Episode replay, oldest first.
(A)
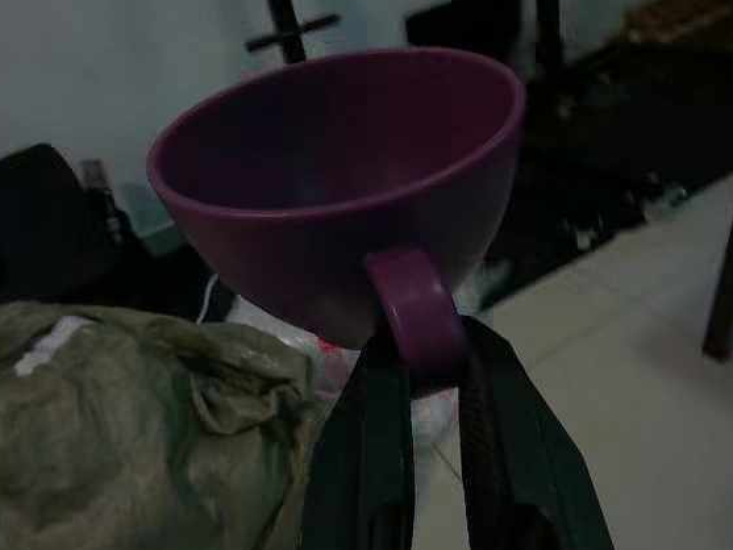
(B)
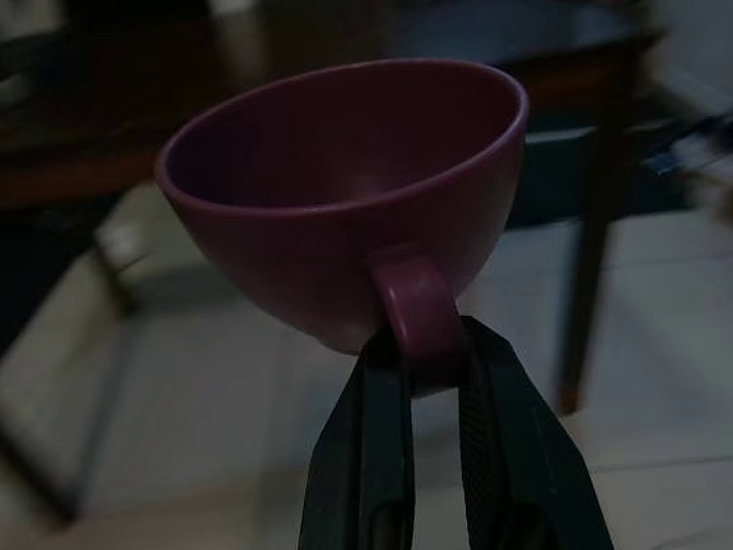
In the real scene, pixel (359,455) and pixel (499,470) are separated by 1.9 centimeters, point to point.
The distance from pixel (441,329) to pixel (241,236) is 3.9 centimeters.
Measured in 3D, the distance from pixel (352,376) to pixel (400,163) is 9.4 centimeters.
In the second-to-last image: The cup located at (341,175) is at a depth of 18.1 centimeters.
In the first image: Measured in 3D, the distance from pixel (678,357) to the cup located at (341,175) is 99.9 centimeters.
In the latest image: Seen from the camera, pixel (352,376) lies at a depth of 8.7 centimeters.
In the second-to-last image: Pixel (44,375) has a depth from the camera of 66.9 centimeters.
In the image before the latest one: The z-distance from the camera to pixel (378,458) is 7.2 centimeters.
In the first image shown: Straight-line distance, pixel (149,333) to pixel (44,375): 15.0 centimeters.
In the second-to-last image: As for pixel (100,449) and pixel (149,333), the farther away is pixel (149,333).
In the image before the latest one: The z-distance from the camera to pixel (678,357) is 97.3 centimeters.
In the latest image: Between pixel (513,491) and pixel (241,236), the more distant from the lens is pixel (241,236).
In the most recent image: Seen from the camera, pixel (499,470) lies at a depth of 7.1 centimeters.
